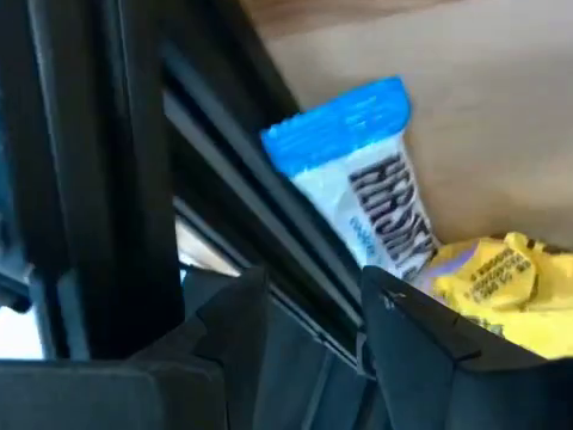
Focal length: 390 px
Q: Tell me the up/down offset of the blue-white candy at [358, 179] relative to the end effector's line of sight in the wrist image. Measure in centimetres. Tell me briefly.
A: Go 3.0 centimeters up.
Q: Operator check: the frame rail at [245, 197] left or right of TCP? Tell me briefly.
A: Easy: left.
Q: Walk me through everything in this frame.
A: Black gripper parts and dark rails fill the left and bottom of the view. Beyond them, a blue-and-white packet with dark lettering lies on a tan surface, next to a crinkled yellow wrapper with a bit of purple at its edge. The image is somewhat blurry.
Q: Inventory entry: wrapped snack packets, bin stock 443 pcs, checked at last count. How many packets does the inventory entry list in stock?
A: The entry lists 443 pcs.
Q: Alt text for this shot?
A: Black robot gripper beside small wrapped packets on a tan surface.
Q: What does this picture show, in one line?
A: A close, blurry wrist-camera view of a black gripper near a blue-and-white packet and a yellow wrapper on a tan surface.
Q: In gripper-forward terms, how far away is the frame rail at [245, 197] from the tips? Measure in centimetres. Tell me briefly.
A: 1.8 centimeters.
